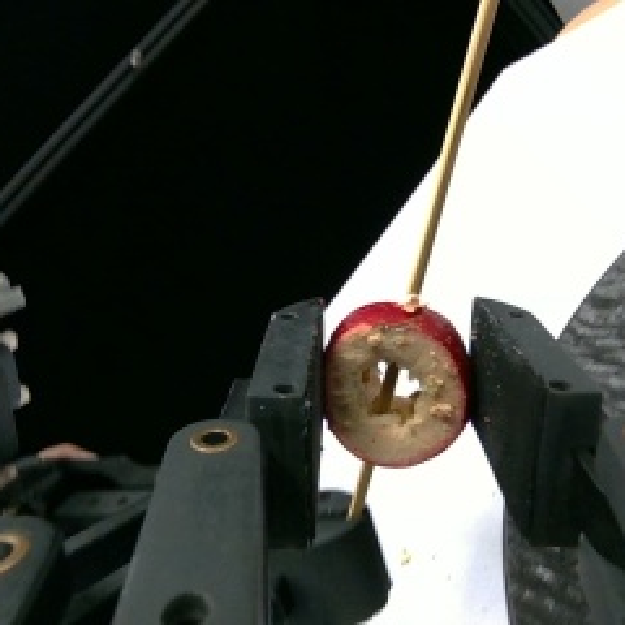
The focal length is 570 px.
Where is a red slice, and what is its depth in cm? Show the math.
Location: (386, 334)
Edge pixels: (397, 305), (397, 464)
Span in the image = 464 - 305 = 159 px
Physical span ≈ 2.6 cm
Depth = focal length · physical span / span in the image = 570 · 2.6 / 159 = 9.3 cm
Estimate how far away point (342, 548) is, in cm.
11.6
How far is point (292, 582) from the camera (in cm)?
11.5
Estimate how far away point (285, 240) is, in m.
1.313
